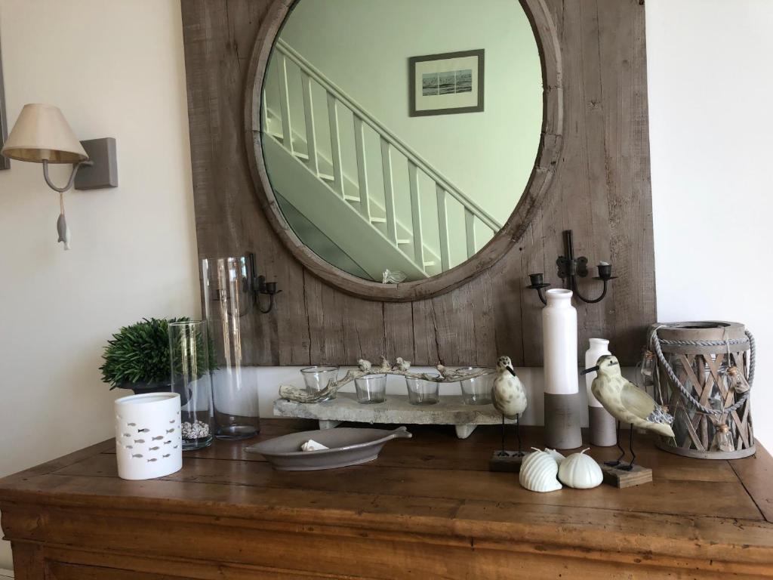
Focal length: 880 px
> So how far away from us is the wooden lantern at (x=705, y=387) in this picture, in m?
1.549
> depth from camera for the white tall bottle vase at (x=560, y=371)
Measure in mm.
1653
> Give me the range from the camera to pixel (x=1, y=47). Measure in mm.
2251
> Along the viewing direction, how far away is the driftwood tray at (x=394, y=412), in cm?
175.8
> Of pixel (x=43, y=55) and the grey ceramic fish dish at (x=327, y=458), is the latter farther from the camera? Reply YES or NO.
NO.
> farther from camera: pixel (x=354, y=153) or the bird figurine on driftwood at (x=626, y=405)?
pixel (x=354, y=153)
